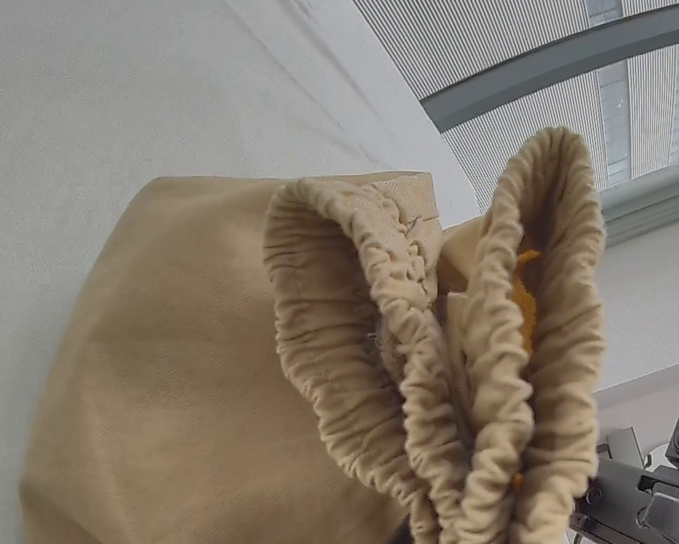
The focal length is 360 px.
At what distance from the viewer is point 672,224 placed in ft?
4.636

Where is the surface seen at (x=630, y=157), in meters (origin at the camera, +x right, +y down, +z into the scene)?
(1.280, -0.582, 1.279)

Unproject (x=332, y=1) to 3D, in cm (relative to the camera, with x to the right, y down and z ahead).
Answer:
(-5.1, -56.4, 69.6)

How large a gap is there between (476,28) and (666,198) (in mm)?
1225

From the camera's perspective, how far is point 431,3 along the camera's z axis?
101.3cm

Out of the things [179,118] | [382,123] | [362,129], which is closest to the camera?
[179,118]

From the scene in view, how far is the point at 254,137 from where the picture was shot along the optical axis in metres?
0.339

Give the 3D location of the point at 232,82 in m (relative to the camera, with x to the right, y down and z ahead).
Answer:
(-0.108, -0.176, 0.337)

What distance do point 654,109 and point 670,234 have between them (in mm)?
771

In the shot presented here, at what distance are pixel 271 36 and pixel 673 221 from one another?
2075 millimetres

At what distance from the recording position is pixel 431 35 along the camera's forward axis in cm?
110.5

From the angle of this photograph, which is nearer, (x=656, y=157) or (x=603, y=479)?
(x=603, y=479)

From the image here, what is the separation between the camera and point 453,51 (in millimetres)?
1150

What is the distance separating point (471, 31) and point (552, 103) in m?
0.406

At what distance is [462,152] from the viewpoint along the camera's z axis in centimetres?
138.3

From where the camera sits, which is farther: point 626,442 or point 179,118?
point 626,442

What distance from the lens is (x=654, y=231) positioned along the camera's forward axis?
1.467 metres

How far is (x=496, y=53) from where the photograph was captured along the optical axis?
3.734 ft

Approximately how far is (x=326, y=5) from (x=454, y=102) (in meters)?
0.741

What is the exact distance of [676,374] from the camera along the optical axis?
133.1 centimetres

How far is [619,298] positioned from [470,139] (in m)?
1.143

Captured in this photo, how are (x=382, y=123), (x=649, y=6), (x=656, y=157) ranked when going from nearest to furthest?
(x=382, y=123) → (x=649, y=6) → (x=656, y=157)

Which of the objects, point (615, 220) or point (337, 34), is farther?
point (615, 220)
